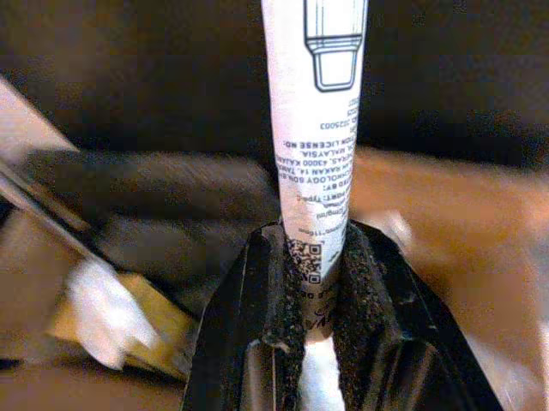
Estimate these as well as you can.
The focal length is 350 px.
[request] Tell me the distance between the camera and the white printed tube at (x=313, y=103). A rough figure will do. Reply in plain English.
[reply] The white printed tube at (x=313, y=103) appears at a camera distance of 0.06 meters.
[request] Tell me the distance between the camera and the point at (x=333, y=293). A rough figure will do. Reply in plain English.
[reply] The point at (x=333, y=293) appears at a camera distance of 0.08 meters.
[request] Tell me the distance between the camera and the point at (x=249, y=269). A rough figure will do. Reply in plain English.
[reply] The point at (x=249, y=269) appears at a camera distance of 0.07 meters.
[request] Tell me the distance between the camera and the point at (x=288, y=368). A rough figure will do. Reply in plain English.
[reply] The point at (x=288, y=368) appears at a camera distance of 0.06 meters.
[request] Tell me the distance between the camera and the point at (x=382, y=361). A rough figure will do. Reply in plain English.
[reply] The point at (x=382, y=361) appears at a camera distance of 0.06 meters.
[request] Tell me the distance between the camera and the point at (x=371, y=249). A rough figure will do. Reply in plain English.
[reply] The point at (x=371, y=249) appears at a camera distance of 0.07 meters.
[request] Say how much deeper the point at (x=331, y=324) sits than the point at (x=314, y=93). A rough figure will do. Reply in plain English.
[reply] The distance from the camera to the point at (x=331, y=324) exceeds that to the point at (x=314, y=93) by 0.03 meters.
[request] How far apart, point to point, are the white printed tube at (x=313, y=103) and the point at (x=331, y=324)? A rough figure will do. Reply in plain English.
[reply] As the crow flies, the white printed tube at (x=313, y=103) to the point at (x=331, y=324) is 0.06 meters.
